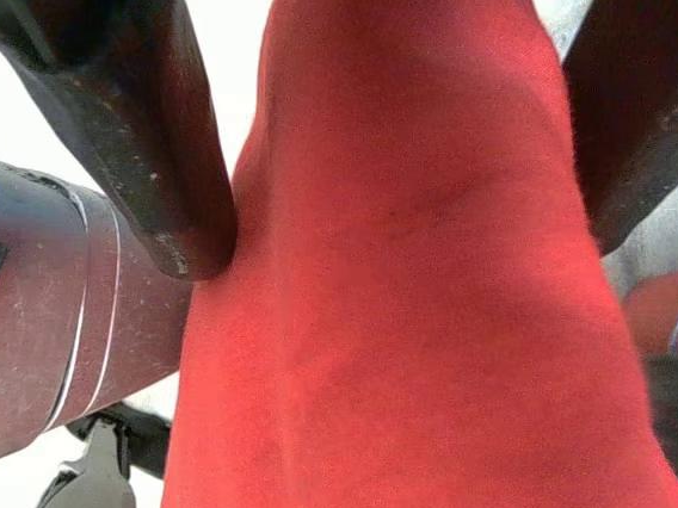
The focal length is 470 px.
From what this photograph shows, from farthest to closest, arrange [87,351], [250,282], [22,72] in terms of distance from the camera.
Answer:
[87,351]
[250,282]
[22,72]

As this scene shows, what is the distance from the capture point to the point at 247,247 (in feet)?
0.276

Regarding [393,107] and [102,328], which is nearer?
[393,107]

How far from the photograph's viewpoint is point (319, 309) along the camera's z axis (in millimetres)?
65

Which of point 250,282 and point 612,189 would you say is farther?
point 250,282

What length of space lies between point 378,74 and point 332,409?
0.048m

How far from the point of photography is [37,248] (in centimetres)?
12.2

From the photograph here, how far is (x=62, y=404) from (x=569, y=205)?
5.48 inches

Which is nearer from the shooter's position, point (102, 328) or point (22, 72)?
point (22, 72)

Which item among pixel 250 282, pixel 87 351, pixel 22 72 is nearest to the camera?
pixel 22 72

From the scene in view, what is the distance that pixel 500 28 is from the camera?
0.072 m

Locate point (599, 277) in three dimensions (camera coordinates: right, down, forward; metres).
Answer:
(0.035, 0.003, 0.062)

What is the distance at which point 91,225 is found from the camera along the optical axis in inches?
5.61

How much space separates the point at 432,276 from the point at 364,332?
0.037ft

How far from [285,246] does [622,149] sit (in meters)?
0.048

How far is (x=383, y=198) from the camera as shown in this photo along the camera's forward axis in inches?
2.54

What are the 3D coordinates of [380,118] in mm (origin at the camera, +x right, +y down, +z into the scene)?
(6, -19, 68)

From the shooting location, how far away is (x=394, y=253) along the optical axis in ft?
0.202

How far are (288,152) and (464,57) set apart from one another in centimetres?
3.0

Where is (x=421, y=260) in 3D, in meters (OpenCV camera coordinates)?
(0.011, 0.001, 0.060)

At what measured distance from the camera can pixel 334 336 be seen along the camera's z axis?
6.2 cm

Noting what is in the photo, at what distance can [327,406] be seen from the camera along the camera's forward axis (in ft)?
0.199

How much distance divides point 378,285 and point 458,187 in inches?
0.65
